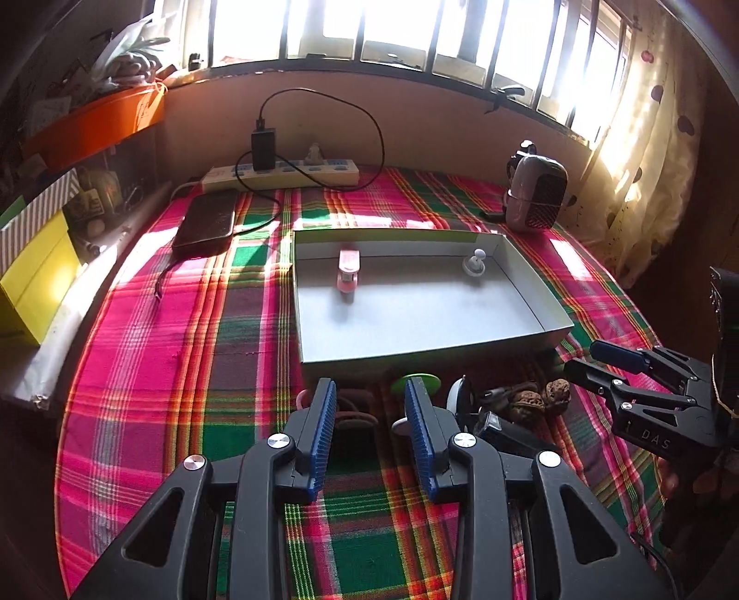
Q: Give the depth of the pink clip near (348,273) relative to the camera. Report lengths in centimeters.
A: 23.3 centimeters
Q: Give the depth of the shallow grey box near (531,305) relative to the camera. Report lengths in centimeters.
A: 27.0 centimeters
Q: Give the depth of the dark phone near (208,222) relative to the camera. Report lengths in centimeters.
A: 29.2 centimeters
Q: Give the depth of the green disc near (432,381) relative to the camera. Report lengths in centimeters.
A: 17.0 centimeters
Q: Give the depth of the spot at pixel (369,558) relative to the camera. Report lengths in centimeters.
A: 11.5 centimeters
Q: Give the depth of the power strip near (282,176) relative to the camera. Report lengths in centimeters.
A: 38.7 centimeters
